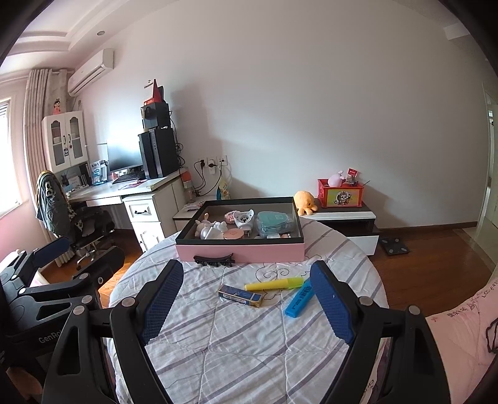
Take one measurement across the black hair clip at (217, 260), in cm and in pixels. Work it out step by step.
Actual size ≈ 8.9 cm
Edge pixels: (194, 262), (234, 259)
Size in the image = sqrt((234 - 194)^2 + (262 - 259)^2) = 40 px
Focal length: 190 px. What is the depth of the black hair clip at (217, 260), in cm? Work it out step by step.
Distance = focal length * actual size / size in the image = 190 * 8.9 / 40 = 42.3 cm
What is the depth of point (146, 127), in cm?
121.3
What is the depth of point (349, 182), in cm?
131.0
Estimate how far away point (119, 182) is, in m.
1.508
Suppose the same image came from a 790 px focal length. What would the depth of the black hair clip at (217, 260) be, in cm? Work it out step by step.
Distance = focal length * actual size / size in the image = 790 * 8.9 / 40 = 175.8 cm
